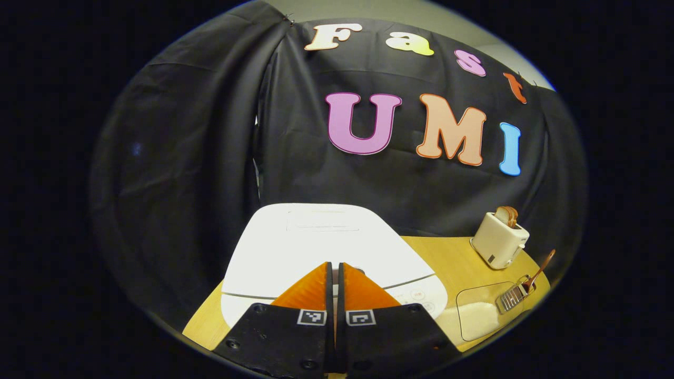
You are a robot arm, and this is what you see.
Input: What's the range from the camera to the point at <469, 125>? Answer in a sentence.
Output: I'd estimate 18 in.
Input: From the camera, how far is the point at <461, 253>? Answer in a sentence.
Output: I'd estimate 17 in.
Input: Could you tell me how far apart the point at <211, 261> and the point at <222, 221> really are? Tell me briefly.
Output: Somewhere around 7 in.
